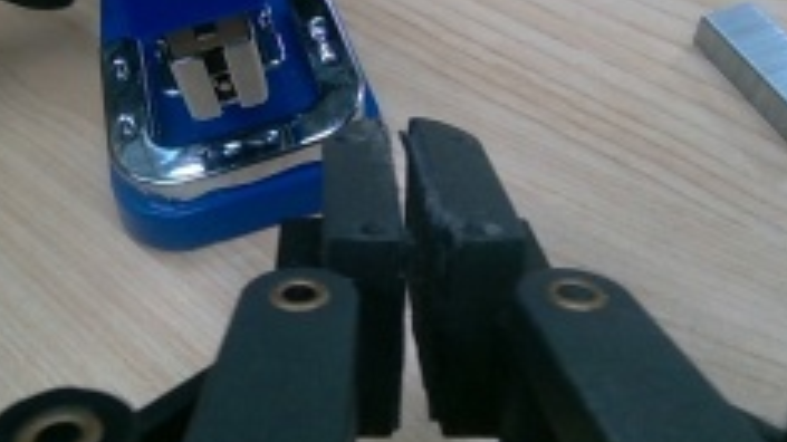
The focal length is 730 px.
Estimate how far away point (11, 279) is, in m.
0.15
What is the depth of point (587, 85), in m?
0.16
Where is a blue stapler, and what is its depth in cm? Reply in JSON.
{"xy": [232, 75], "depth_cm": 12.8}
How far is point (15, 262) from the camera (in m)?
0.15
